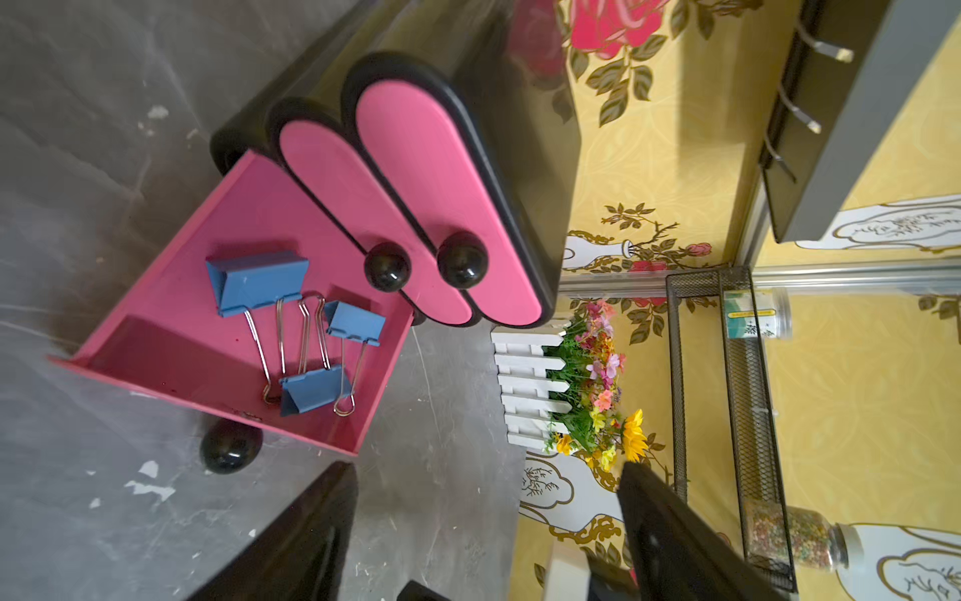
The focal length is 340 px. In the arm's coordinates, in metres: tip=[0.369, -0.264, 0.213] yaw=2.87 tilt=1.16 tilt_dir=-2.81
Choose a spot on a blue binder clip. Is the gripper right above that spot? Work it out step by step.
Blue binder clip: at (312, 389)
Where the gripper would land: (199, 410)
Error right in the image ≈ 0.078 m
Error up in the image ≈ -0.005 m (measured in the arm's xy plane; from this camera angle, the point appears above the landing spot)
Image right, in the arm's axes = (cos(yaw), sin(yaw)) = (cos(2.87), sin(2.87)) = (-0.963, 0.268)
Image up, in the arm's axes = (-sin(yaw), cos(yaw)) = (-0.268, -0.963)
Move = error right × image right + error up × image up = 0.078 × (-0.963, 0.268) + (-0.005) × (-0.268, -0.963) = (-0.074, 0.026) m
Target = tip + move = (0.369, -0.264) + (-0.074, 0.026) = (0.295, -0.238) m
Length of the move = √((-0.074)² + 0.026²) = 0.078 m
Lined up (within 0.02 m)? 0.078 ≥ 0.02, so no
